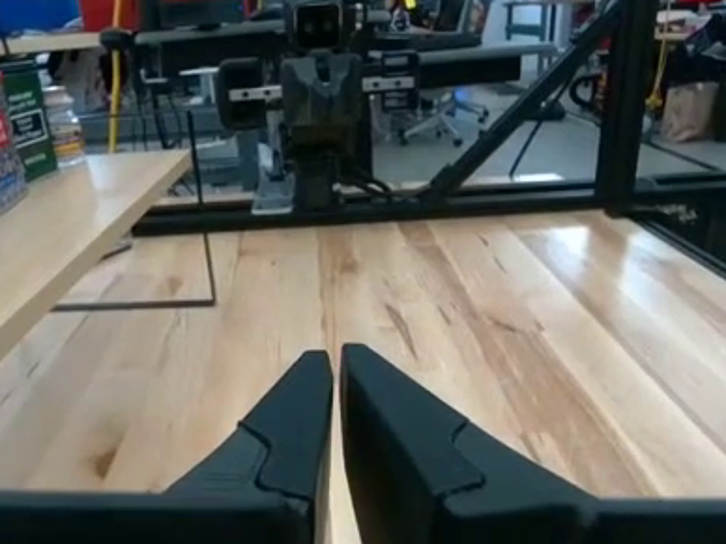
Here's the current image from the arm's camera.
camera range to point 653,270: 598mm
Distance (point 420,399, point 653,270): 577mm
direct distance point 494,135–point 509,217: 104mm
